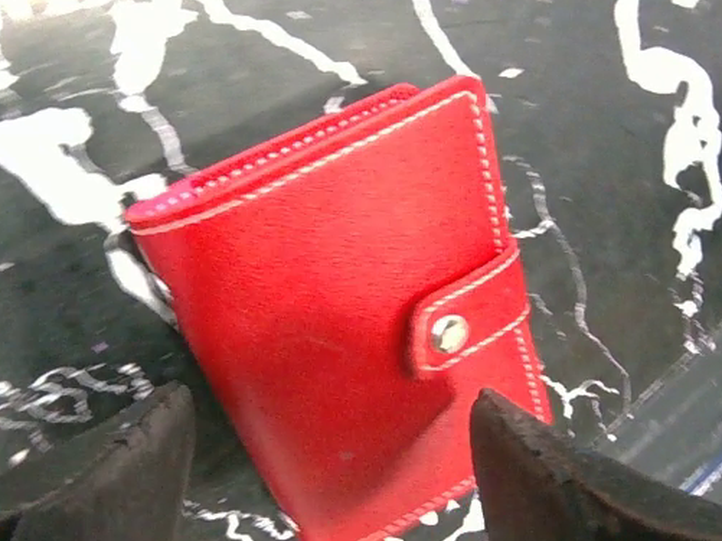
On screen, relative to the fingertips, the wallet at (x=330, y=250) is higher.
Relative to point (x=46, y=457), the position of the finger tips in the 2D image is higher.
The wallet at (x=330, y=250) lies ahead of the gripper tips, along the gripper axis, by 11 mm.
